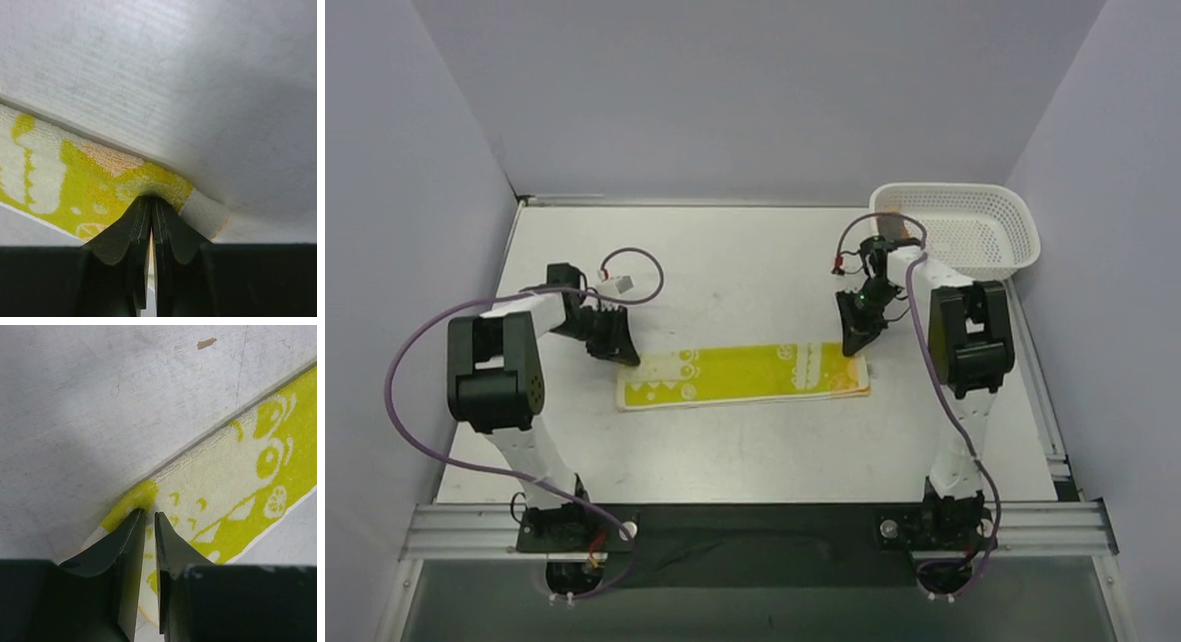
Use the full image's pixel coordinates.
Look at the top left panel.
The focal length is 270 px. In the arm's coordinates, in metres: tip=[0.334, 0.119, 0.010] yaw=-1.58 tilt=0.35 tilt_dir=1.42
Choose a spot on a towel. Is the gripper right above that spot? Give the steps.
Towel: at (50, 172)
Where the gripper would land: (148, 196)
Offset right in the image ≈ -0.061 m
Offset up in the image ≈ 0.000 m
Image right, in the arm's axes = (cos(yaw), sin(yaw)) = (cos(-1.58), sin(-1.58)) = (-0.009, -1.000)
Image up, in the arm's axes = (-sin(yaw), cos(yaw)) = (1.000, -0.009)
Move = offset right × image right + offset up × image up = -0.061 × (-0.009, -1.000) + 0.000 × (1.000, -0.009) = (0.001, 0.061) m
Goal = tip + move = (0.334, 0.119) + (0.001, 0.061) = (0.335, 0.180) m
Distance to move = √(0.001² + 0.061²) = 0.061 m
Lined up (within 0.02 m)? 0.061 ≥ 0.02, so no
